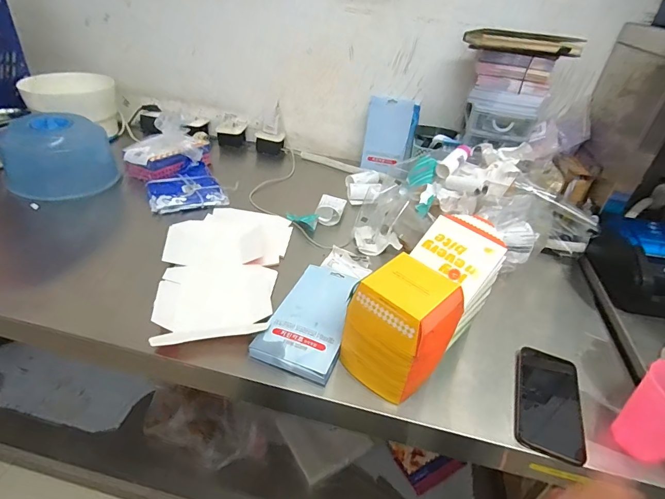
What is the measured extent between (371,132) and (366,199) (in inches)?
12.94

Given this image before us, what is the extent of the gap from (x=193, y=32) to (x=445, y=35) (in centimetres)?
69.2

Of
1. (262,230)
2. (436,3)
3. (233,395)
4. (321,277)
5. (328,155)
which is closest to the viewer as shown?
(321,277)

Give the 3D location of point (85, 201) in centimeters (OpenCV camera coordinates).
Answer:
(-57.4, -11.1, 90.6)

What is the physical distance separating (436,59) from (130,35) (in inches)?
34.19

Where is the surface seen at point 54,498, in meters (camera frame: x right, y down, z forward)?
(-0.838, 0.751, 1.175)

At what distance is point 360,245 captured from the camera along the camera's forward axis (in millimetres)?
799

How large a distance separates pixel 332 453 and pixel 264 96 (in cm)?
101.7

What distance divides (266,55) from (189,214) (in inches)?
21.13

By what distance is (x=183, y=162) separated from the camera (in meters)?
0.964

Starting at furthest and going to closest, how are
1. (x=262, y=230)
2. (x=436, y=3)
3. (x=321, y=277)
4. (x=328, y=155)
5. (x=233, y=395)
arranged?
(x=328, y=155)
(x=233, y=395)
(x=436, y=3)
(x=262, y=230)
(x=321, y=277)

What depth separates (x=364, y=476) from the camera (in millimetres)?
1035

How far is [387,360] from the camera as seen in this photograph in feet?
1.566

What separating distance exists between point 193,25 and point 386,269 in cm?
98.7

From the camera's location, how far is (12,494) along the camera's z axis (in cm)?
112.4

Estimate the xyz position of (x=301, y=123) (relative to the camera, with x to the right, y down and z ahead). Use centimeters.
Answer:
(-9.2, -37.7, 116.9)

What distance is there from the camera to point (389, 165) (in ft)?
3.555

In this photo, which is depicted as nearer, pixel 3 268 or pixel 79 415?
pixel 3 268

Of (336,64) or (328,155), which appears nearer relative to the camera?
(336,64)

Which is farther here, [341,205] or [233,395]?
[233,395]

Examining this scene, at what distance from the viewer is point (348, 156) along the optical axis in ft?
3.814

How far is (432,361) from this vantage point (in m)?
0.509

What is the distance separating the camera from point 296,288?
649 millimetres
